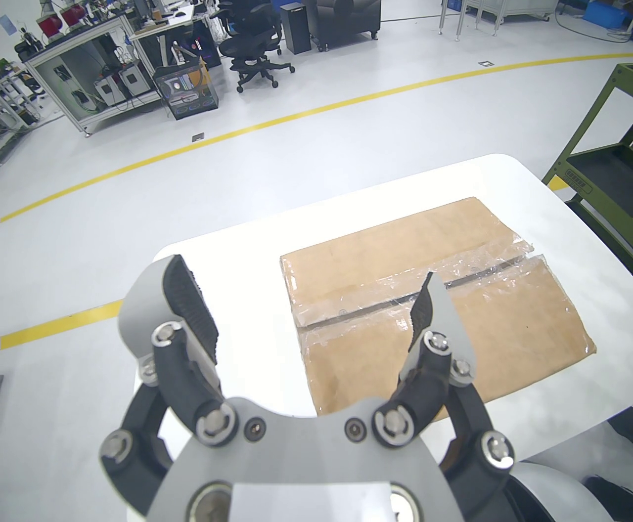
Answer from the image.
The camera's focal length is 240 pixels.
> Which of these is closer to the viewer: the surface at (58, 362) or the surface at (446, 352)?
The surface at (446, 352)
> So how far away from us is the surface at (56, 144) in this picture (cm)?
262 centimeters
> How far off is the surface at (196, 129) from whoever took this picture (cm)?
217 centimeters
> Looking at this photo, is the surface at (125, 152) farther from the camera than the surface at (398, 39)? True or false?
False
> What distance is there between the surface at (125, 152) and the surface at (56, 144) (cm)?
146 centimeters
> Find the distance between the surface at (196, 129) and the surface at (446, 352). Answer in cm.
269 centimeters
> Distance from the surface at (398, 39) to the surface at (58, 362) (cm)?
433 centimeters
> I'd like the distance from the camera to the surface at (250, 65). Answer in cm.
238 centimeters
